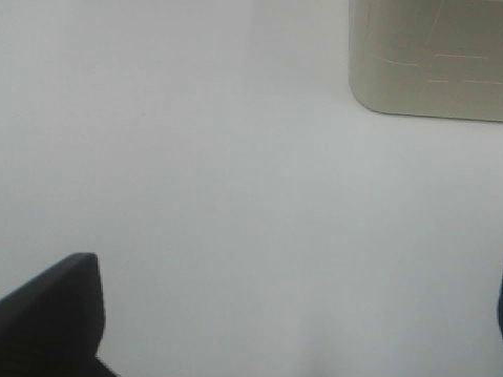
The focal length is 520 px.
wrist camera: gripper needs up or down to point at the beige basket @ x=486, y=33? Up
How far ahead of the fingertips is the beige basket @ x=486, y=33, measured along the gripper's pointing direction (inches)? 9.2 inches
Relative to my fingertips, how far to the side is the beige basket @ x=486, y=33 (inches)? 4.9 inches right
